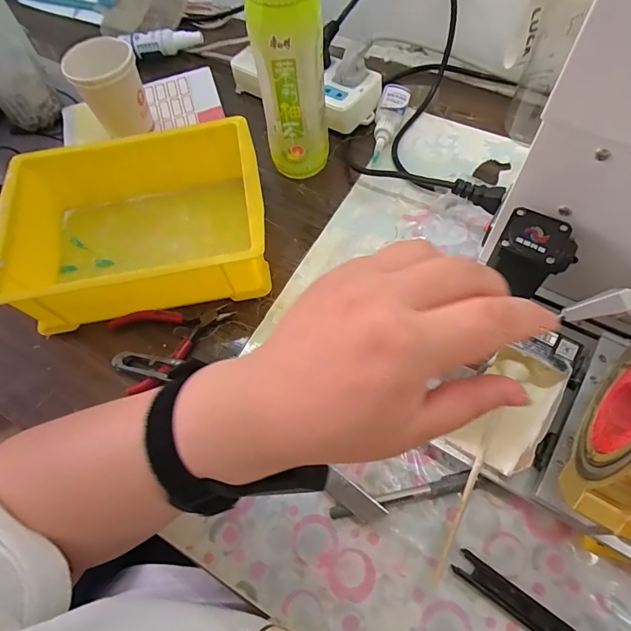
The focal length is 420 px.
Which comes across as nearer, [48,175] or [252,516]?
[252,516]

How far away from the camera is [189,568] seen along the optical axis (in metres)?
0.379

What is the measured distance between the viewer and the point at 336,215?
0.461 metres

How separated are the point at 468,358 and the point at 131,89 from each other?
472mm

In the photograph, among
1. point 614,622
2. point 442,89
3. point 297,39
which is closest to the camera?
point 614,622

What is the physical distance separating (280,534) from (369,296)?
239mm

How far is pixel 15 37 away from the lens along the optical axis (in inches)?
19.90

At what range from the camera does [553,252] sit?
292 mm

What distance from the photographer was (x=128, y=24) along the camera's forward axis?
64.3cm

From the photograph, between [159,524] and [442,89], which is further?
[442,89]

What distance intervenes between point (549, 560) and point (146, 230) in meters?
0.477

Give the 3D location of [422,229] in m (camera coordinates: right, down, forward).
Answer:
(0.111, -0.089, 0.440)

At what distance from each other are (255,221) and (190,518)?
25.1cm

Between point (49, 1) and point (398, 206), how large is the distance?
0.699 meters

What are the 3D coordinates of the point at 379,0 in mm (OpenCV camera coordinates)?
(78, -381, 525)

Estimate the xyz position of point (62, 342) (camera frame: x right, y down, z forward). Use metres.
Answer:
(-0.250, 0.027, 0.415)

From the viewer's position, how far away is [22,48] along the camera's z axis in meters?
0.508

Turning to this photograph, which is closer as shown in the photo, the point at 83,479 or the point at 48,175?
the point at 83,479

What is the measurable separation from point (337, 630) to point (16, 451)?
9.60 inches

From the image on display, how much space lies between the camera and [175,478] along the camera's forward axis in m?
0.200

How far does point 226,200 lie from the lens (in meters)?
0.461

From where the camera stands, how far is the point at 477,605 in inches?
11.51

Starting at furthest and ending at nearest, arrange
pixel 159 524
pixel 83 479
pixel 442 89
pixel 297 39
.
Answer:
1. pixel 442 89
2. pixel 297 39
3. pixel 159 524
4. pixel 83 479
